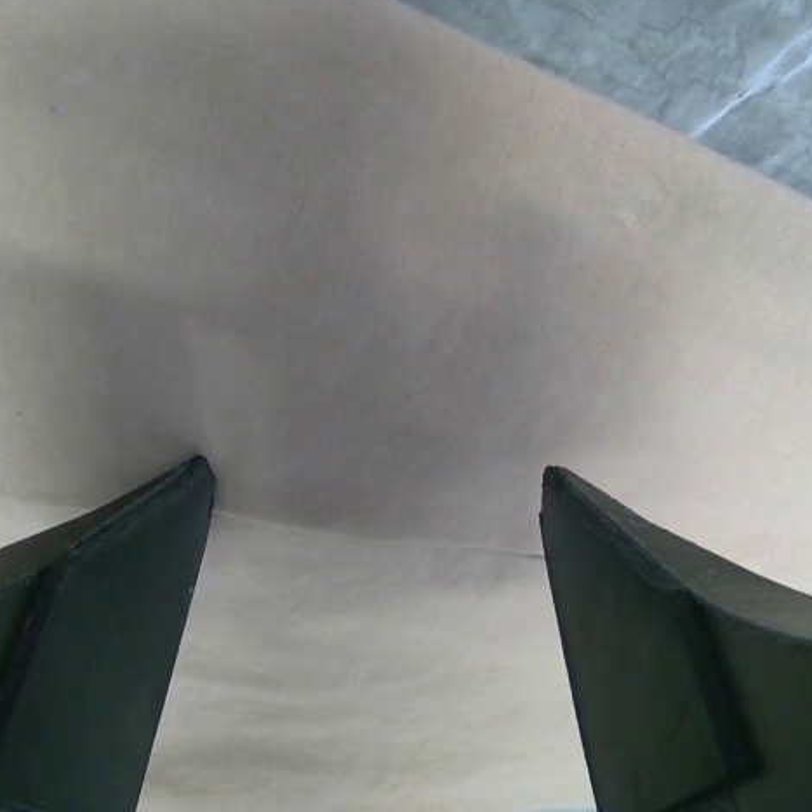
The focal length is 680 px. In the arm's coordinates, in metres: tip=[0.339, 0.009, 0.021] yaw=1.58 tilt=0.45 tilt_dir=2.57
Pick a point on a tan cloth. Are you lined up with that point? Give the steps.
Tan cloth: at (268, 225)
Where the gripper would land: (361, 450)
Error right in the picture ≈ -0.017 m
Error up in the picture ≈ 0.054 m
Picture right, in the arm's axes = (cos(yaw), sin(yaw)) = (cos(1.58), sin(1.58)) = (-0.009, 1.000)
Picture up, in the arm's axes = (-sin(yaw), cos(yaw)) = (-1.000, -0.009)
Move = error right × picture right + error up × picture up = -0.017 × (-0.009, 1.000) + 0.054 × (-1.000, -0.009) = (-0.054, -0.017) m
Target = tip + move = (0.339, 0.009) + (-0.054, -0.017) = (0.285, -0.008) m
Length of the move = √((-0.054)² + (-0.017)²) = 0.057 m
Lined up (within 0.02 m)? 0.057 ≥ 0.02, so no
